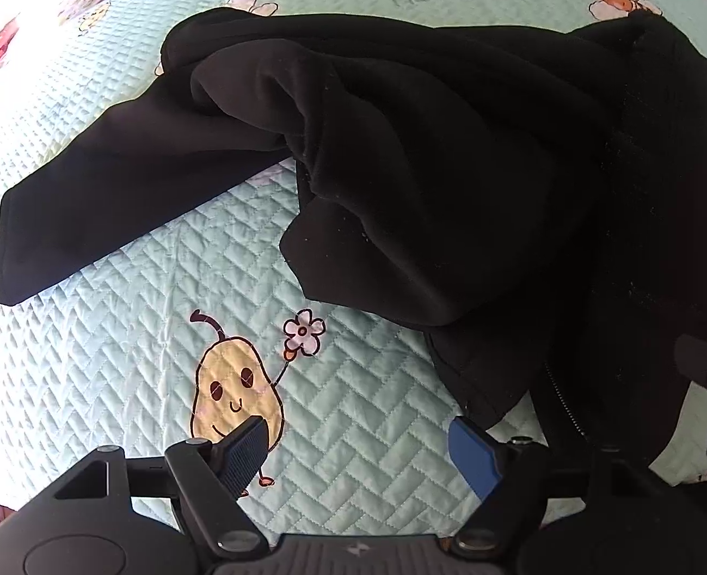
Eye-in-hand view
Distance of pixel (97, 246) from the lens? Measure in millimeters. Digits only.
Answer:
333
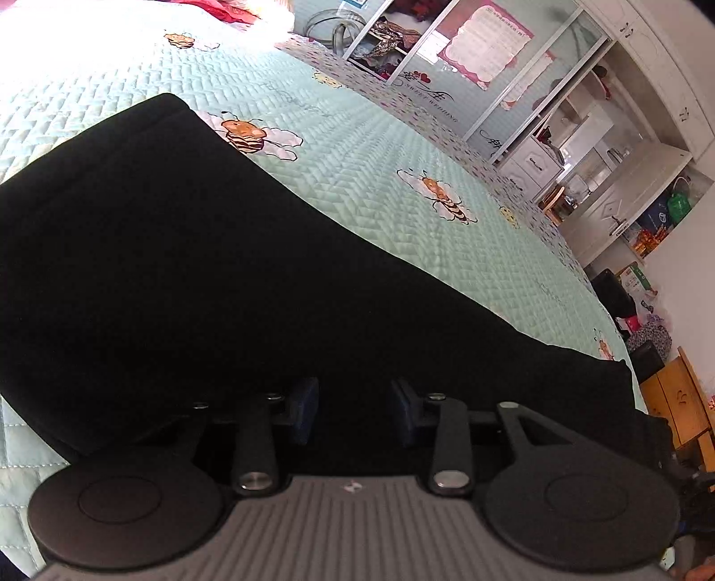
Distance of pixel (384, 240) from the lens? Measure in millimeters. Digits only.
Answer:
300
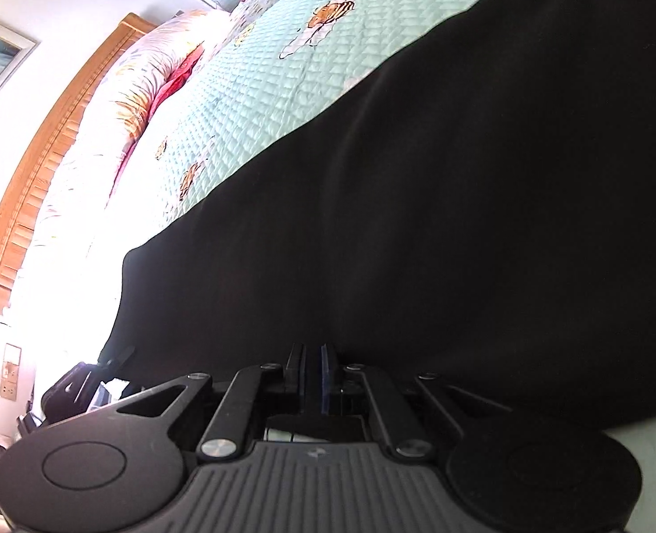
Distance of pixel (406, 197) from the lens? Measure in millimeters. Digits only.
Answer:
169
